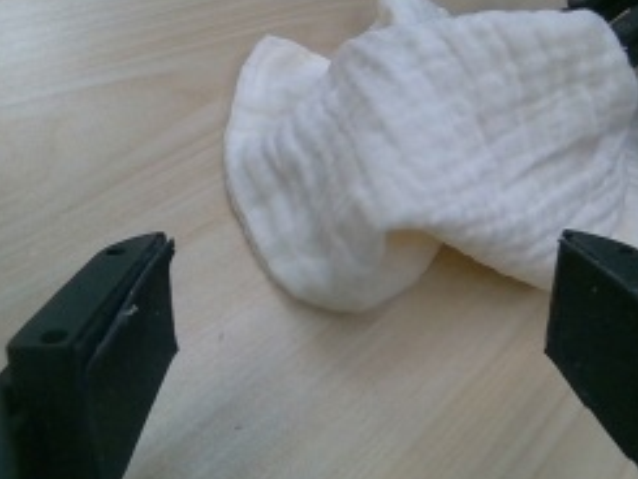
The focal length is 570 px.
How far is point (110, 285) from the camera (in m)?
0.080
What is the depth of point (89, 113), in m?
0.188
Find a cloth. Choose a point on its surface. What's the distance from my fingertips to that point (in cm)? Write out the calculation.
Where the fingertips would meet: at (355, 269), depth ≈ 11.4 cm
Cloth: at (477, 134), depth ≈ 16.2 cm
Forward = object depth - fingertip depth = 16.2 - 11.4 = 4.8 cm
Right of the fingertips ≈ 3.9 cm
Down from the fingertips ≈ -3.6 cm
Straight-line distance = √(forward² + right² + down²) = √(4.8² + 3.9² + (-3.6)²) = 7.2 cm
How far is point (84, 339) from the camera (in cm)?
6.7
